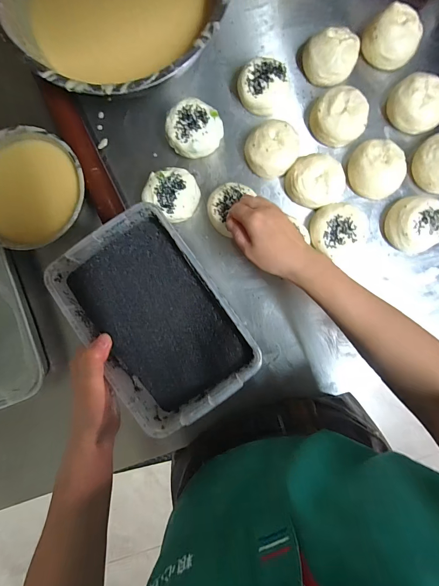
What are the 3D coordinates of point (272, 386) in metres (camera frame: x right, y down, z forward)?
(0.080, 0.142, 0.483)

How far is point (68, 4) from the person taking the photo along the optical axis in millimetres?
464

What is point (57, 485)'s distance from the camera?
1.030ft

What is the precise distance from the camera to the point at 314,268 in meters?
0.364

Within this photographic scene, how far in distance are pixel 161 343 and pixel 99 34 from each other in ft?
1.527

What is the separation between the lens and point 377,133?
0.500 metres

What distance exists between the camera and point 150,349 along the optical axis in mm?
349

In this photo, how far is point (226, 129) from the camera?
19.61 inches

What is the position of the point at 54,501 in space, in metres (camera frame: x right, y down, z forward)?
(-0.163, 0.205, 0.312)

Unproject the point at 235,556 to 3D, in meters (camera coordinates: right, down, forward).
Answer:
(0.010, 0.163, 0.195)

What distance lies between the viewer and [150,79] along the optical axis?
40.4 centimetres

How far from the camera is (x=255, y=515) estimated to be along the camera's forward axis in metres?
0.217

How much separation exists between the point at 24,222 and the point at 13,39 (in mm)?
237

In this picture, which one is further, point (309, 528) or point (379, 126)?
point (379, 126)

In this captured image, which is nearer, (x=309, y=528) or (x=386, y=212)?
(x=309, y=528)

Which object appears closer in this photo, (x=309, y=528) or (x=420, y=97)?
(x=309, y=528)

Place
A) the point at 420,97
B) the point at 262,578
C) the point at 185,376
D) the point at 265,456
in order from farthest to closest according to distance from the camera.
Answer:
1. the point at 420,97
2. the point at 185,376
3. the point at 265,456
4. the point at 262,578

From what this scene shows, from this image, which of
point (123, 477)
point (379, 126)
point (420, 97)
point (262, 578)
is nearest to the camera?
point (262, 578)

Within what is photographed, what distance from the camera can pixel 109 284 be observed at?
0.339 m

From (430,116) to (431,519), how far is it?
50.8 cm

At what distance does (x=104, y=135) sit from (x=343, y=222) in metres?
0.400

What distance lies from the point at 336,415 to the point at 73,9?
69.4cm

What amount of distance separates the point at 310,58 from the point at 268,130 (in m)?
0.130
